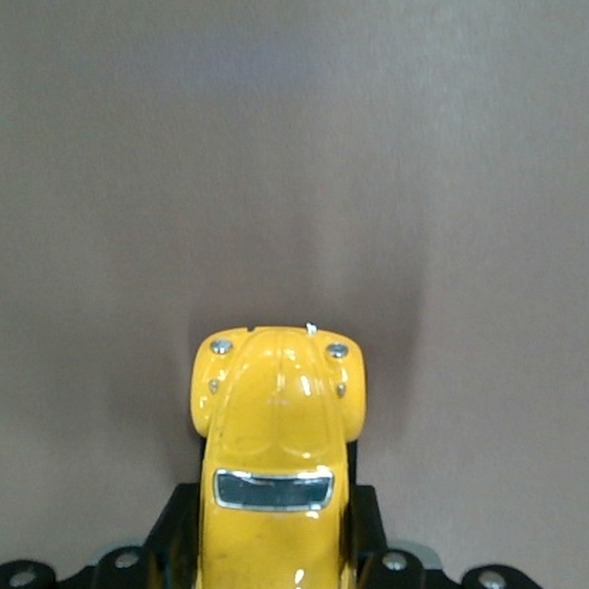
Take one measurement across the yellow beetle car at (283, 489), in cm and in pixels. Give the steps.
True span ≈ 3.6 cm
Endpoints: (202, 489), (348, 489)
Apparent span = 348 - 202 = 146 px
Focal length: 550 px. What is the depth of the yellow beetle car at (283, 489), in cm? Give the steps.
Distance from the camera = focal length * true span / apparent span = 550 * 3.6 / 146 = 13.6 cm
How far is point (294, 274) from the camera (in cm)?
16.1
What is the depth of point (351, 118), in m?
0.157
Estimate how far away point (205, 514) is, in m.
0.134
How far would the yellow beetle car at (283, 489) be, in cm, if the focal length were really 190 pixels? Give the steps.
Distance from the camera = focal length * true span / apparent span = 190 * 3.6 / 146 = 4.7 cm
